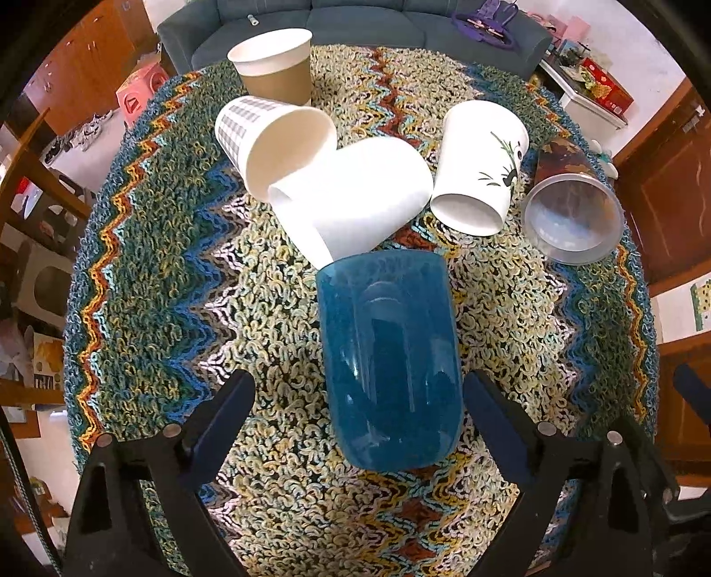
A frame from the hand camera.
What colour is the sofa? The sofa is blue-grey.
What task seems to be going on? Picking up cups
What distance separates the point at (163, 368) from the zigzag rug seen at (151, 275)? 7.1 cm
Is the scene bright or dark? Bright
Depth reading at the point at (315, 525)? 13.2 cm
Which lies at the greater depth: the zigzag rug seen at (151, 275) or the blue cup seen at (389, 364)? the zigzag rug
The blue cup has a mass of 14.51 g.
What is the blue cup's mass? 14.51 g
